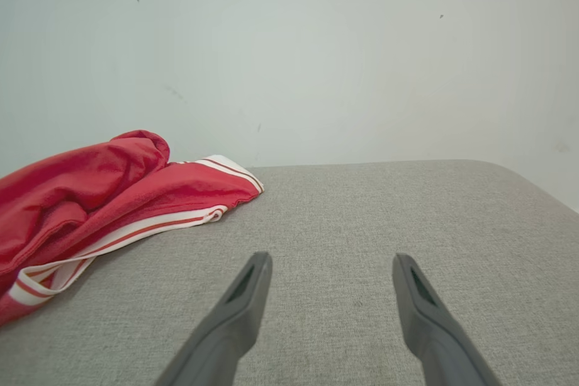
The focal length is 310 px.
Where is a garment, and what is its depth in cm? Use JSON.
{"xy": [24, 232], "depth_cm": 19.1}
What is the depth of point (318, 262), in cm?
24.1
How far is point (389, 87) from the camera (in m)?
0.630
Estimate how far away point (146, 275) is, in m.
0.226
